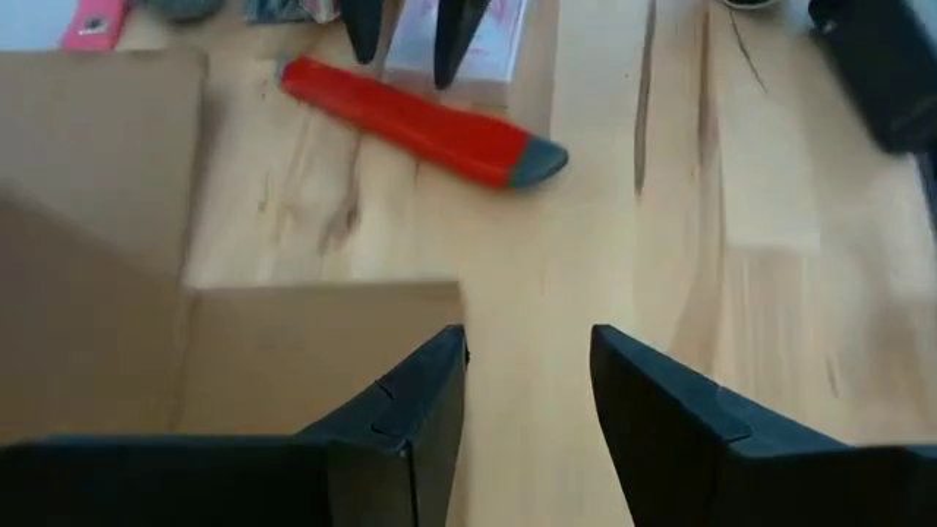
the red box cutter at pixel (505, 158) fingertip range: 140 millimetres
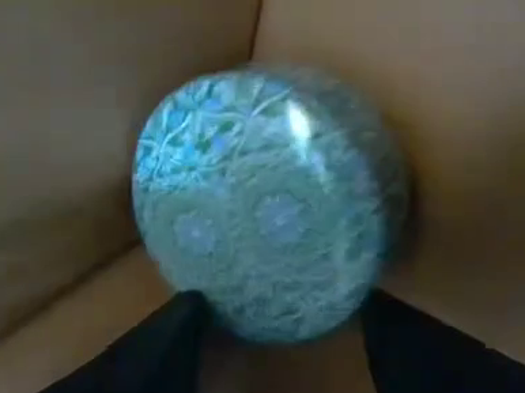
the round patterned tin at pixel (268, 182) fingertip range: 36 millimetres
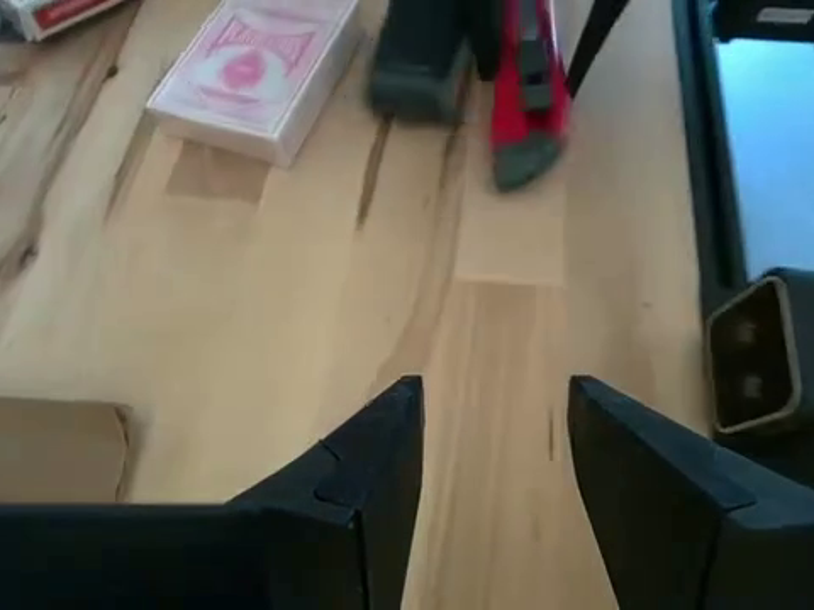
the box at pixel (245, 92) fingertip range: 214 millimetres
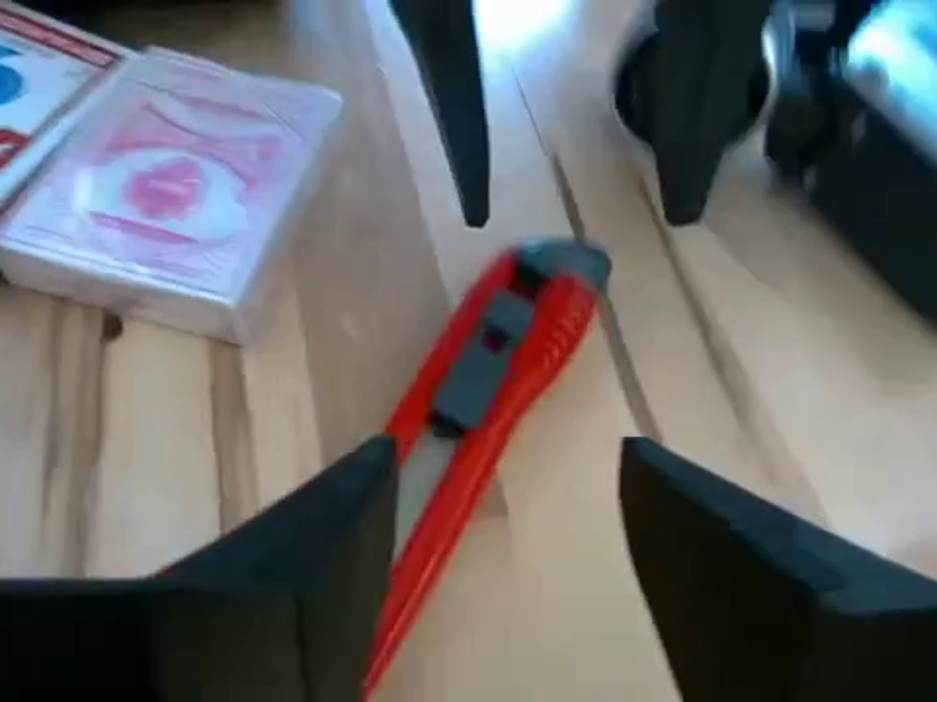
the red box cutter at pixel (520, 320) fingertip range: 85 millimetres
